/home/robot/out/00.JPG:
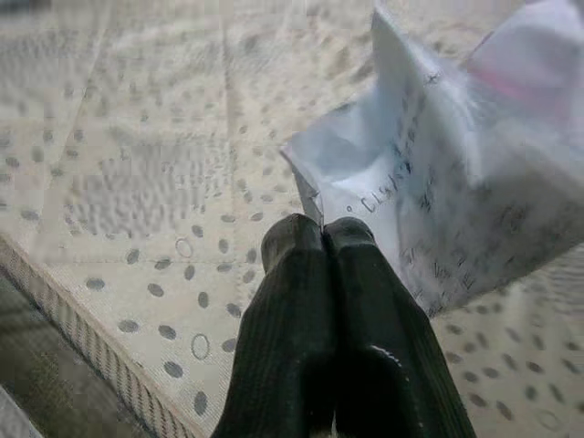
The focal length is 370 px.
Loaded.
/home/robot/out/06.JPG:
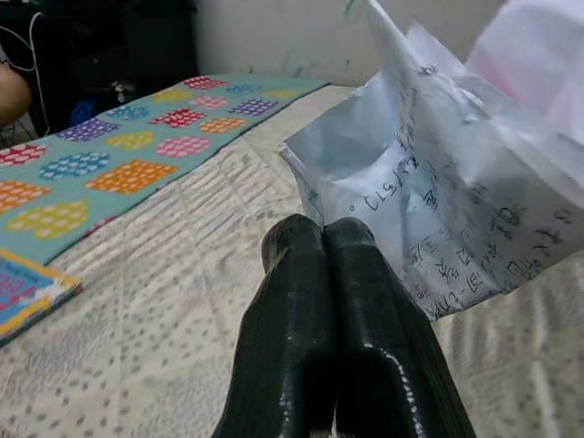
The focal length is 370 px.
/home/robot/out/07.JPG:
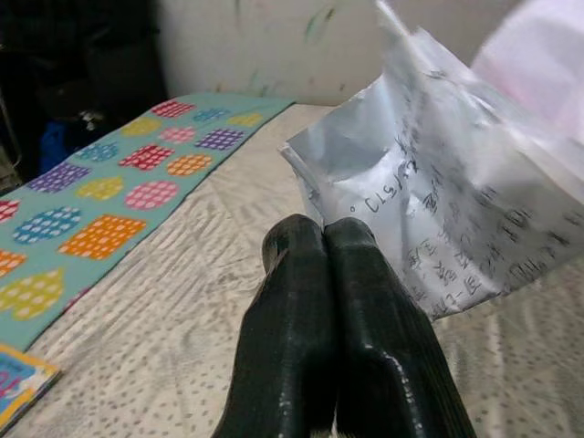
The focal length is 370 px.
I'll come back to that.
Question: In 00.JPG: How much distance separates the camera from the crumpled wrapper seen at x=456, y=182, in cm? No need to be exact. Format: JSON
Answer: {"value_cm": 9}

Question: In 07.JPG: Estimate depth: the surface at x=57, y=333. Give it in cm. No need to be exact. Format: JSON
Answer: {"value_cm": 59}

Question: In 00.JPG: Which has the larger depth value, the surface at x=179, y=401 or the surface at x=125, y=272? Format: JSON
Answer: {"value": "surface at x=125, y=272"}

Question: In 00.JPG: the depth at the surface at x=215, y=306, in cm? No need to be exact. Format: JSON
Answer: {"value_cm": 18}

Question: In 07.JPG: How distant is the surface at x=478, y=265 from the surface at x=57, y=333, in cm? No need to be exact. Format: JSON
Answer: {"value_cm": 67}

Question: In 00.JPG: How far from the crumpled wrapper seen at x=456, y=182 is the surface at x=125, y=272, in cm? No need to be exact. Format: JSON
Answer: {"value_cm": 16}

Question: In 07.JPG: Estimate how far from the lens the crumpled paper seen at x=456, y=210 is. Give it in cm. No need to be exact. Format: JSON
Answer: {"value_cm": 10}

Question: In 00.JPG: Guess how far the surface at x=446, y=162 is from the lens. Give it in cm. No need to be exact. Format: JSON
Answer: {"value_cm": 9}

